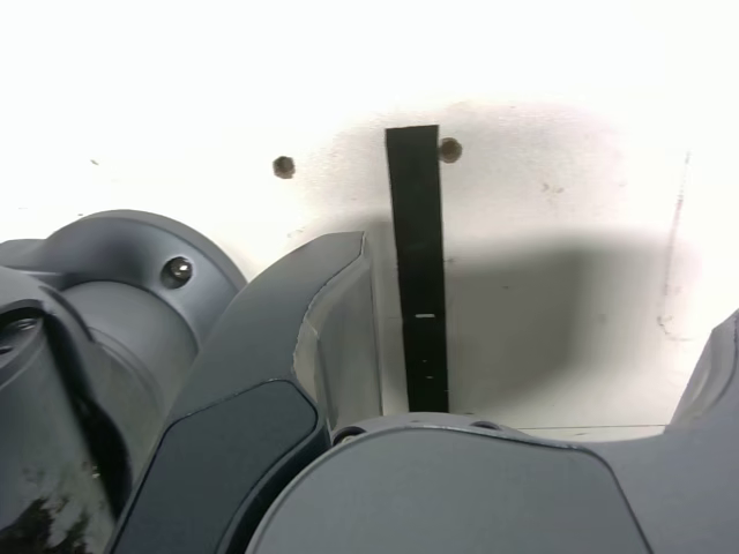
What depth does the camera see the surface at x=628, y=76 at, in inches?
approximately 6.1 inches
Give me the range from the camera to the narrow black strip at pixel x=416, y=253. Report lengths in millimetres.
approximately 190 millimetres
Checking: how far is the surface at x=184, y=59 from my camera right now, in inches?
approximately 6.4 inches
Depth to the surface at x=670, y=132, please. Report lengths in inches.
approximately 6.4 inches
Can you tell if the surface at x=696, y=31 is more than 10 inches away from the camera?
no
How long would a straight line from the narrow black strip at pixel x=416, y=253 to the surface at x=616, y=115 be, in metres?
approximately 0.089 metres
